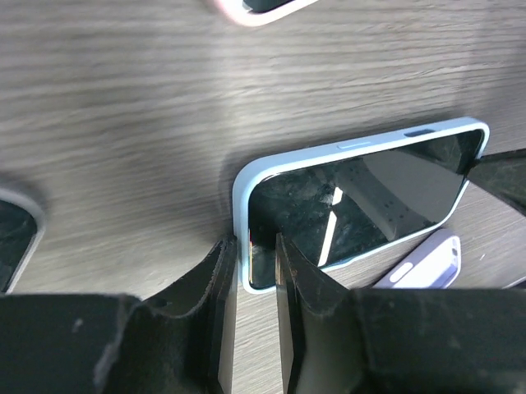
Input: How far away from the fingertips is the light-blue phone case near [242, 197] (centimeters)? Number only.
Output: 3.0
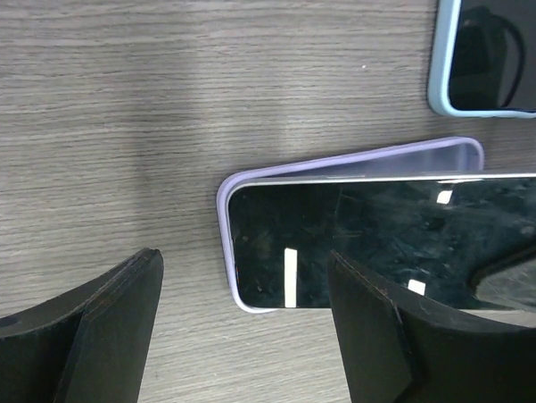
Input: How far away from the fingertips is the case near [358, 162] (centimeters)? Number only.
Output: 8.6
